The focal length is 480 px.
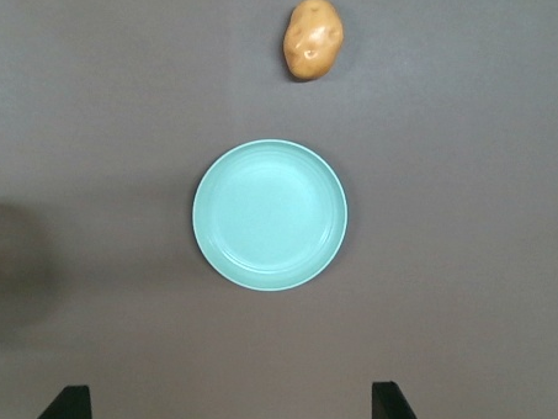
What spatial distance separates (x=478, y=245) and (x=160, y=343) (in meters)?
0.459

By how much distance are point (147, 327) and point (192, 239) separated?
0.467 feet

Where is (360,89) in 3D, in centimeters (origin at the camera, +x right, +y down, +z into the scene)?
(10.3, -15.2, 60.6)

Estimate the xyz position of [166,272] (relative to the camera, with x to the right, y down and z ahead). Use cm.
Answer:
(-15.2, 8.6, 63.9)

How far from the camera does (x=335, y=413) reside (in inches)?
27.21

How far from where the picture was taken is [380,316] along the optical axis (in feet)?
2.183

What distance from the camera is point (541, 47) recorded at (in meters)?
0.606

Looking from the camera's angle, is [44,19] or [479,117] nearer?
[44,19]

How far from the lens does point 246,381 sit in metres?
0.675

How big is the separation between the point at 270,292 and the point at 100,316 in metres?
0.237

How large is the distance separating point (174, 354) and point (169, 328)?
0.040 meters

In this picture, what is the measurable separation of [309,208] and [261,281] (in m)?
0.116

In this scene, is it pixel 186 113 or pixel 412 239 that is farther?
pixel 412 239

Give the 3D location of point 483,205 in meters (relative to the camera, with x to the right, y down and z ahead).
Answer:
(0.274, -0.005, 0.642)

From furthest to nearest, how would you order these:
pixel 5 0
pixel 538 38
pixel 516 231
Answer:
pixel 516 231, pixel 538 38, pixel 5 0

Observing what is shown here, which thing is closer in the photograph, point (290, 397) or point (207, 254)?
point (207, 254)

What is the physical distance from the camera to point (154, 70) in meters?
0.590

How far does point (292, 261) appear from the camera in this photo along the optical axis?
635 mm

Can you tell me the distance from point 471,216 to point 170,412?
505 mm

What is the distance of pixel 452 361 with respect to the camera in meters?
0.684

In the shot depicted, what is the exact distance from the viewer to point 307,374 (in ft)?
2.221

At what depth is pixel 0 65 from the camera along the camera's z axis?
58.0 cm

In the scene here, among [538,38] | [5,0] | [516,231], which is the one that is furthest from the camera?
[516,231]
